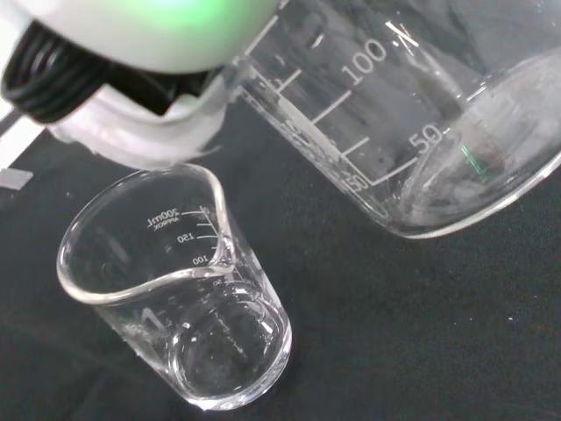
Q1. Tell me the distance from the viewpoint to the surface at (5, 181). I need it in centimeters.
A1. 45.2cm

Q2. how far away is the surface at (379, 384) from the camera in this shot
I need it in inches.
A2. 9.3in

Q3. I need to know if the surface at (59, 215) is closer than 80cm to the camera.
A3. yes

